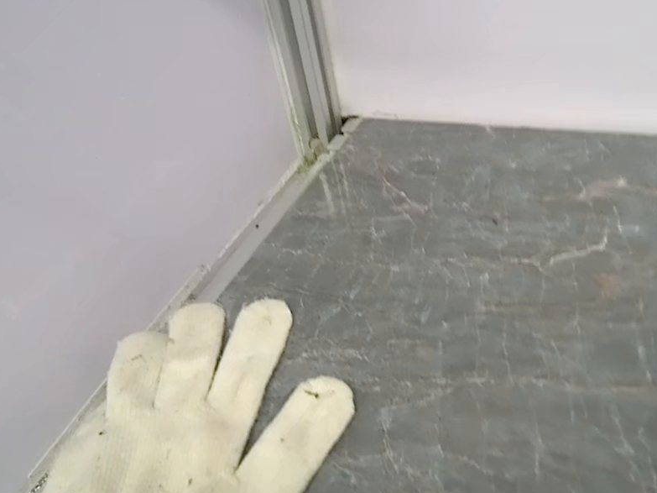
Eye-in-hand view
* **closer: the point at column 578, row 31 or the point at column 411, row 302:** The point at column 411, row 302
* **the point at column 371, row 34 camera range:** 502 mm
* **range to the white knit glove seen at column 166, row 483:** 253 mm
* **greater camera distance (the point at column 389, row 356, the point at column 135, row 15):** The point at column 135, row 15
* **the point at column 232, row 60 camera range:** 457 mm
